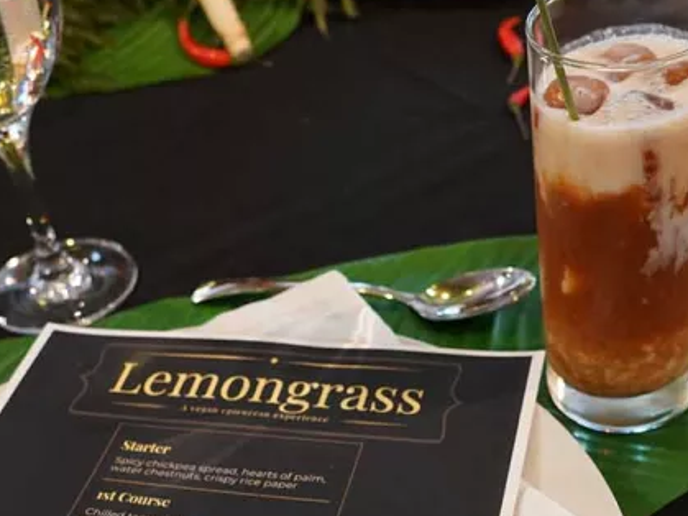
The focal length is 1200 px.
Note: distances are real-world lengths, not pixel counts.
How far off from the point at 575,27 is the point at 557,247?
0.38 ft

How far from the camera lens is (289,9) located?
1111 millimetres

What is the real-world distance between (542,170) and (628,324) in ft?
0.29

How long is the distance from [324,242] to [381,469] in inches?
11.1

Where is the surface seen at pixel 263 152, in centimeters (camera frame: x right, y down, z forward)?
(-6, -8, 94)

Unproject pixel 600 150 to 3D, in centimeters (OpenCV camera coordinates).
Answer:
(12, -5, 55)

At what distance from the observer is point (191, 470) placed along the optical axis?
23.0 inches

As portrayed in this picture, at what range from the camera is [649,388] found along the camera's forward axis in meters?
0.61

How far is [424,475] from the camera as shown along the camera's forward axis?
1.82 ft

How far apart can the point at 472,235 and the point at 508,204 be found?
0.04 metres

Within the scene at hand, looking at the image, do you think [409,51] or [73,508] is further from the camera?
[409,51]

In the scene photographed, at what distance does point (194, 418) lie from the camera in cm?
62

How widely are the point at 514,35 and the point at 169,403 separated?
0.52 meters

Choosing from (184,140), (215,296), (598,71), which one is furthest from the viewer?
(184,140)

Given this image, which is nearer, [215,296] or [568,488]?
[568,488]

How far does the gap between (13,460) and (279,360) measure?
0.14 m

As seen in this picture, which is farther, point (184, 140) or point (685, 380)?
point (184, 140)

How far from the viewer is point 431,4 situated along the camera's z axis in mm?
1096

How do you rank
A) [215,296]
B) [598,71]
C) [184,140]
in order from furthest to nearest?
1. [184,140]
2. [215,296]
3. [598,71]

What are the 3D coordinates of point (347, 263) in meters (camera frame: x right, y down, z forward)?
(0.00, 0.00, 0.79)

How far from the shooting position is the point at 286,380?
0.63m

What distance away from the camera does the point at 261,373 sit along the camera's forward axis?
2.11ft

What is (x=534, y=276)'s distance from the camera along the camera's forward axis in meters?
0.74
